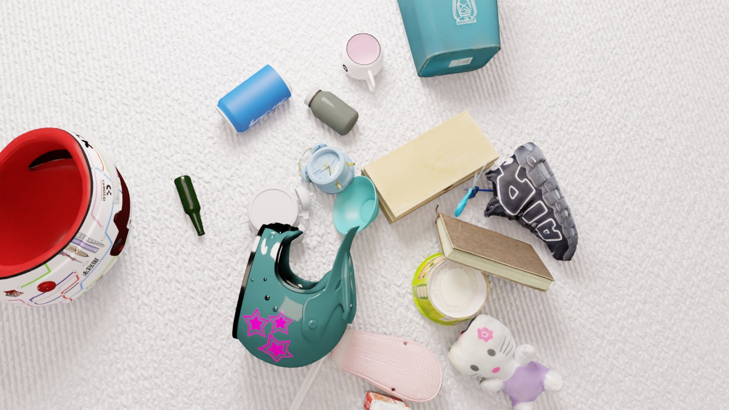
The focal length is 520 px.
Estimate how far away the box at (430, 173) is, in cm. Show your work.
Opposite edges: (378, 198), (486, 136)
Real size parallel to the image plane ~ 25.1 cm
Size in the image = sqrt((486 - 378)**2 + (198 - 136)**2) = 125 px
Depth = focal length * real size / size in the image = 520 * 25.1 / 125 = 104.4 cm
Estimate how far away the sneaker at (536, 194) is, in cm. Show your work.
Opposite edges: (514, 150), (569, 260)
Real size parallel to the image plane ~ 24.6 cm
Size in the image = sqrt((569 - 514)**2 + (260 - 150)**2) = 123 px
Depth = focal length * real size / size in the image = 520 * 24.6 / 123 = 104.0 cm
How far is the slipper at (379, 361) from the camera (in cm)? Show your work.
Opposite edges: (342, 337), (441, 386)
Real size parallel to the image plane ~ 21.2 cm
Size in the image = sqrt((441 - 342)**2 + (386 - 337)**2) = 110 px
Depth = focal length * real size / size in the image = 520 * 21.2 / 110 = 100.2 cm
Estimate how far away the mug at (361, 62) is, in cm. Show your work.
Opposite edges: (370, 34), (370, 90)
Real size parallel to the image plane ~ 11.8 cm
Size in the image = 90 - 34 = 56 px
Depth = focal length * real size / size in the image = 520 * 11.8 / 56 = 109.6 cm
